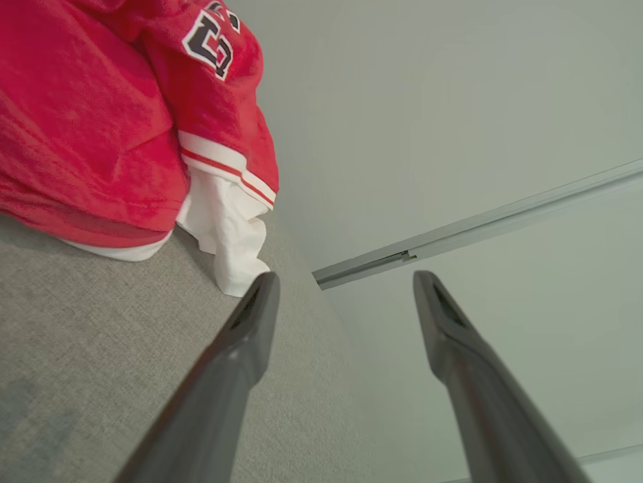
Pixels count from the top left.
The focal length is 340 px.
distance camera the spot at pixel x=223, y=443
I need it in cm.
The spot at pixel x=223, y=443 sits 6.6 centimeters from the camera.

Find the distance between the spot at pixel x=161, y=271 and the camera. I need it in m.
From the viewpoint of this photo, the spot at pixel x=161, y=271 is 0.220 meters away.

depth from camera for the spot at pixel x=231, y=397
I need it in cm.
The depth of the spot at pixel x=231, y=397 is 7.1 centimeters.

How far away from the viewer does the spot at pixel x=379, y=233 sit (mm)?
The distance from the camera to the spot at pixel x=379, y=233 is 783 millimeters.

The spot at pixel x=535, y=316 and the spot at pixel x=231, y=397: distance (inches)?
As the crow flies, the spot at pixel x=535, y=316 to the spot at pixel x=231, y=397 is 39.0 inches.

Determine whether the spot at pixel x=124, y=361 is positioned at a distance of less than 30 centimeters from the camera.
yes

